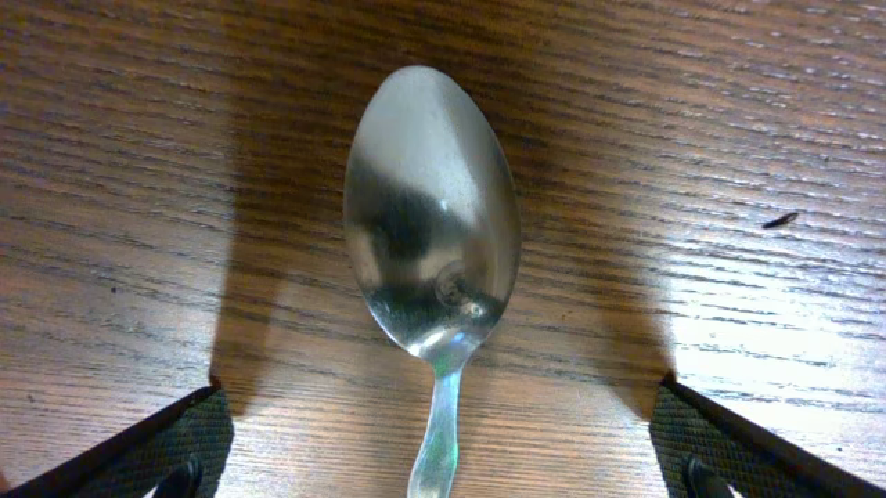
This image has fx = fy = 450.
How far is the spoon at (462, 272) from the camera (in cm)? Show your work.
Physical size ≈ 2.4 cm
Opposite edges: (364, 297), (517, 259)
Size in pixels = √((517 - 364)² + (297 - 259)²) = 158 px
Distance = focal length · physical size / size in pixels = 450 · 2.4 / 158 = 6.8 cm
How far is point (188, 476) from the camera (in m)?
0.082
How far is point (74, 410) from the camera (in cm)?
9.8
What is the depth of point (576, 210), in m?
0.075
